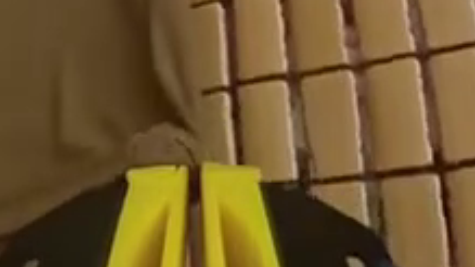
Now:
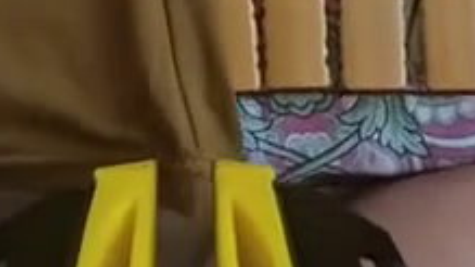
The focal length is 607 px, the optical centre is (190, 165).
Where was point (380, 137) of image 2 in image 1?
out of view
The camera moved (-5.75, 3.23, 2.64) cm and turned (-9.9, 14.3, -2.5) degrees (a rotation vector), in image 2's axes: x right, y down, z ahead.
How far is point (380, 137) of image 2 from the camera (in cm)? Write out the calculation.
In image 1: out of view, so can't triangulate
Depth by eye ≈ 20.2 cm
